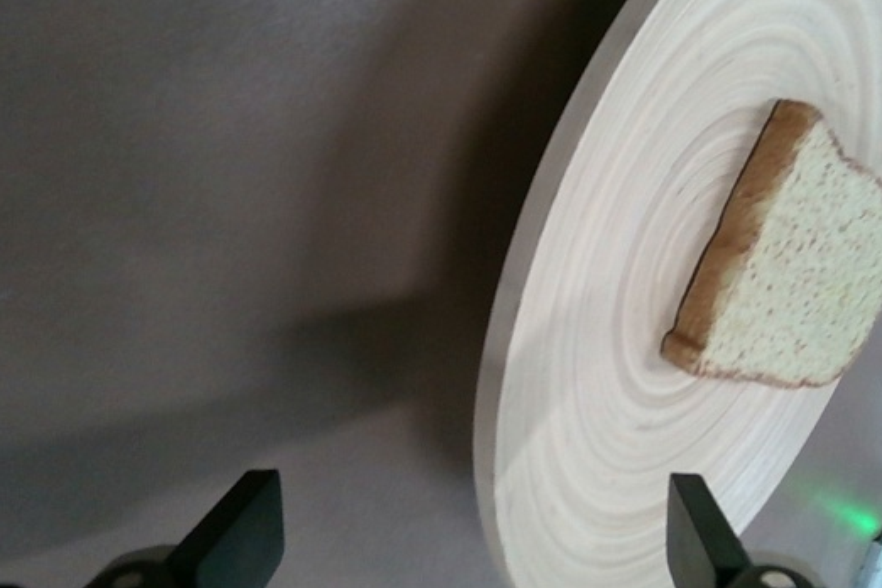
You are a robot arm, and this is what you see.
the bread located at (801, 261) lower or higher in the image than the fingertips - higher
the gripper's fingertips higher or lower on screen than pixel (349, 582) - higher
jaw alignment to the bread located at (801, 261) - right 13.9 centimetres and up 5.2 centimetres
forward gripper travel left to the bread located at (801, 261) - 13.5 centimetres
